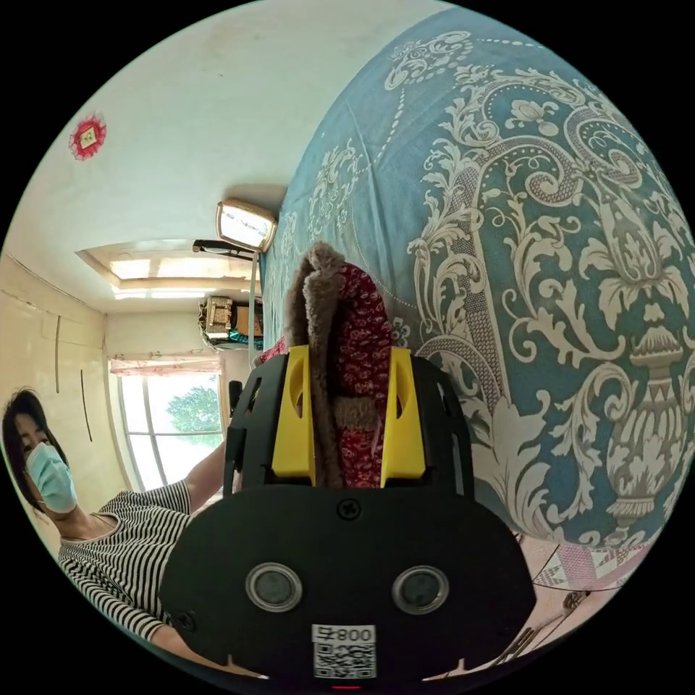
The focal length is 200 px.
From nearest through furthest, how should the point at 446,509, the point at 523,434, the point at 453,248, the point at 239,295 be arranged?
the point at 446,509 → the point at 523,434 → the point at 453,248 → the point at 239,295

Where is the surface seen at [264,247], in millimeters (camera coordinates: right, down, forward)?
(-637, -776, 1316)

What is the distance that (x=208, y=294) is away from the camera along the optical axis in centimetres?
242.3

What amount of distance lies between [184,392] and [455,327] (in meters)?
4.239

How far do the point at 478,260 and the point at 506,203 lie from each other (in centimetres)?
6.0

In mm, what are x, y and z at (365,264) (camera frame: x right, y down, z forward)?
(25, -140, 305)

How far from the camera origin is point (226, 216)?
0.977m

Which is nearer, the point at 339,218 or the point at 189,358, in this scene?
the point at 339,218

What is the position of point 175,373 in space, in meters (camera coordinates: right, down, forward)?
(-3.087, 0.365, 2.787)

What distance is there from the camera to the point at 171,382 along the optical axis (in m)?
2.810

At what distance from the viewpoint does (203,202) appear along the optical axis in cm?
86.2

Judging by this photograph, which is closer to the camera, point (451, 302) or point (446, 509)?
point (446, 509)

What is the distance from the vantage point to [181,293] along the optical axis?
218.5cm

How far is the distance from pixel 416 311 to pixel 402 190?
17.8 cm

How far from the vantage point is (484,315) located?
0.148 meters

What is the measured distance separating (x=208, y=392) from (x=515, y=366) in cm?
415.2

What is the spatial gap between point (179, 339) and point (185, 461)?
2412mm

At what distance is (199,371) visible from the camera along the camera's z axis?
3002 mm

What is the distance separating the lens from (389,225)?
252mm

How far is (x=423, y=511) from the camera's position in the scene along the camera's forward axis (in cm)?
4.3

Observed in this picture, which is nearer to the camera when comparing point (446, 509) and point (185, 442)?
point (446, 509)

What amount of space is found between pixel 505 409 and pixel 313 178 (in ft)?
2.650

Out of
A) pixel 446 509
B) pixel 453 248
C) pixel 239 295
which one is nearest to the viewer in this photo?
pixel 446 509
